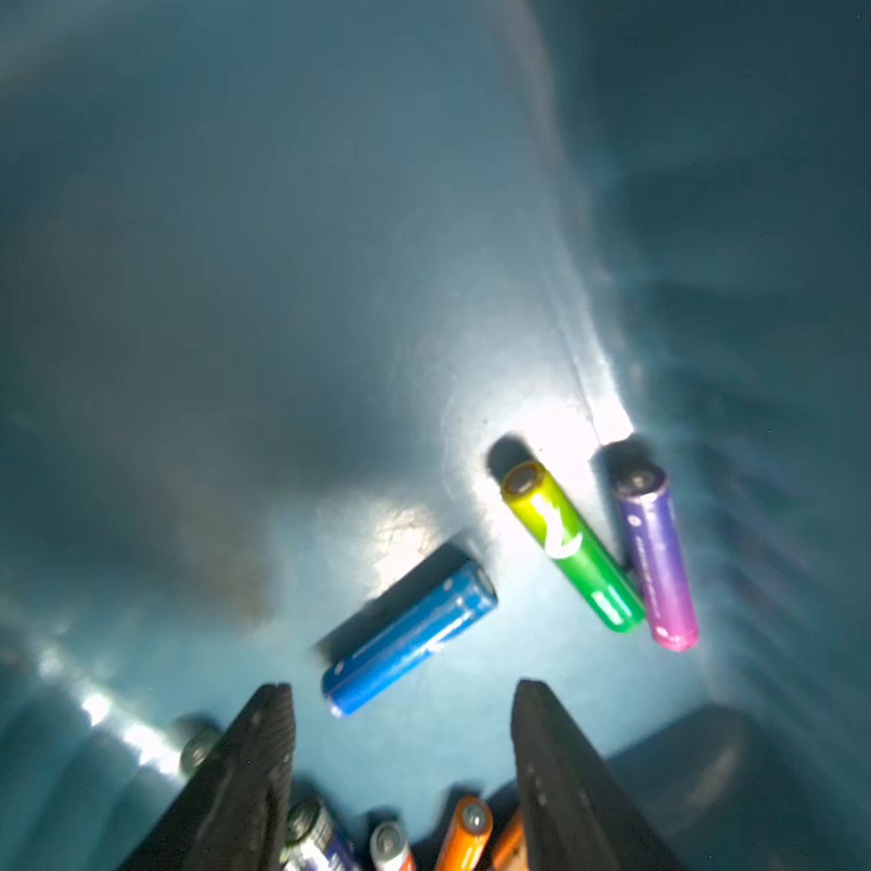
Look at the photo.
The lateral move that lines the hand up with the blue battery located at (461,600) is 11 millimetres right.
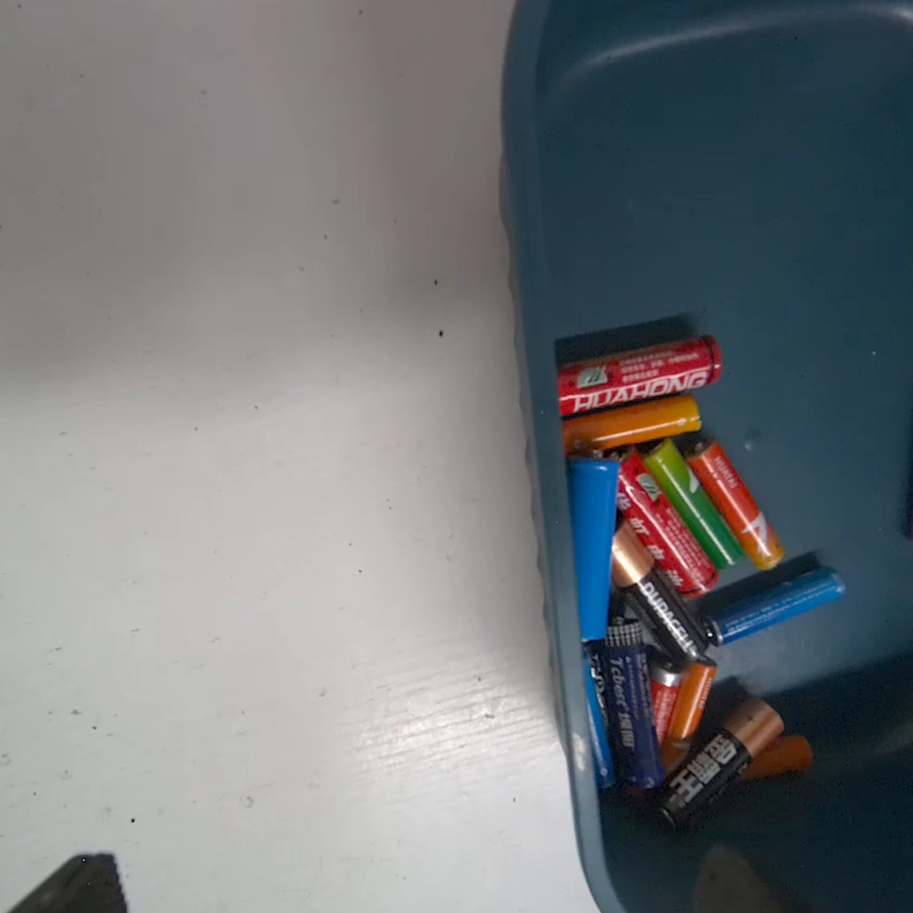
The lateral move that lines the hand up with the thin blue battery located at (590,473) is 48 millimetres right.
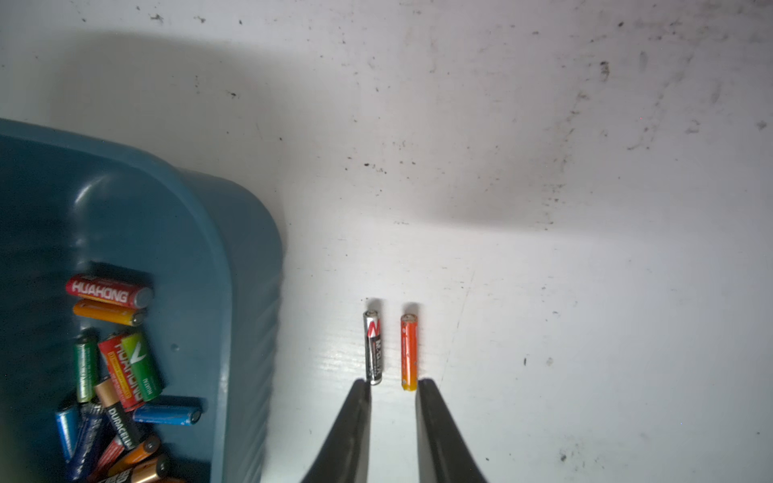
The lateral move that lines the hand up with the orange battery located at (409,323) is 12 millimetres right.
